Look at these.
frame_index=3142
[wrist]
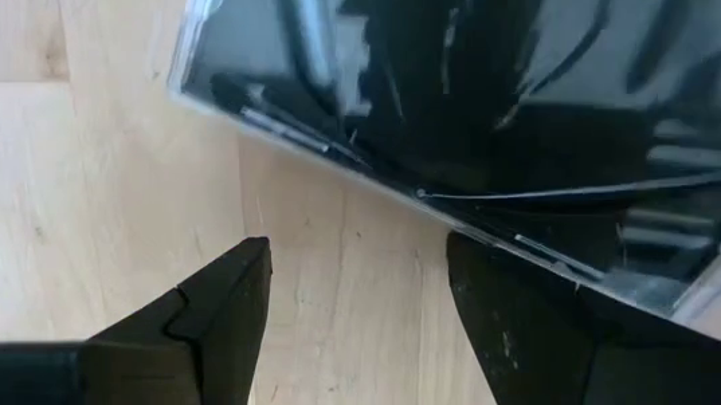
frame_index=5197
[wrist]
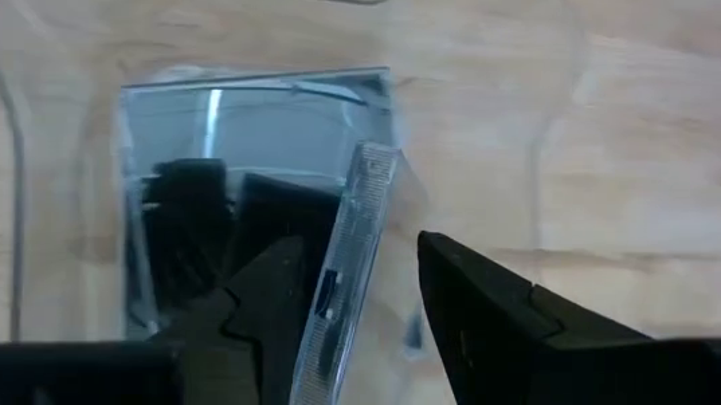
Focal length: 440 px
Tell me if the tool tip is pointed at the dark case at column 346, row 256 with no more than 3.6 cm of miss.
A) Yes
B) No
B)
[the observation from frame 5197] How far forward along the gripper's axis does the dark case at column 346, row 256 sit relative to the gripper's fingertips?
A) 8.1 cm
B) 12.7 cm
A)
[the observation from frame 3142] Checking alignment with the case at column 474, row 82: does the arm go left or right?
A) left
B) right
B)
